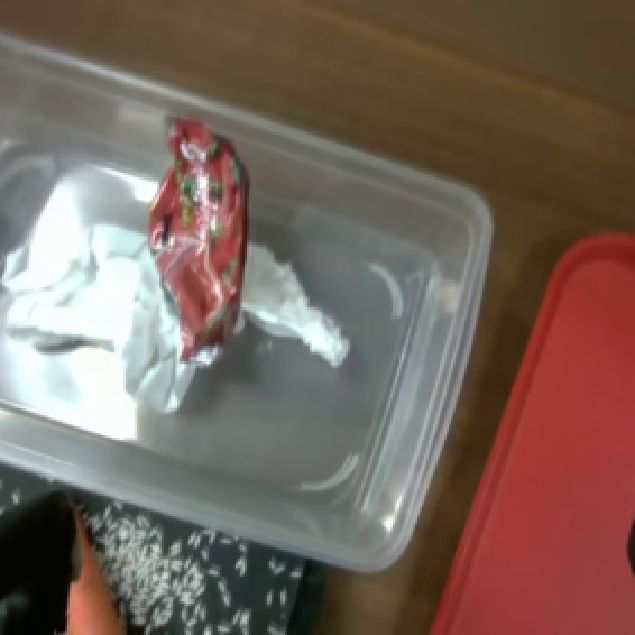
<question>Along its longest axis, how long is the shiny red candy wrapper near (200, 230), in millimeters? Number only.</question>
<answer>124</answer>
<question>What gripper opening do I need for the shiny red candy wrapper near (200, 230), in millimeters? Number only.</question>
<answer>53</answer>
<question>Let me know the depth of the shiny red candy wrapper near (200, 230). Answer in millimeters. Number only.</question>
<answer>307</answer>
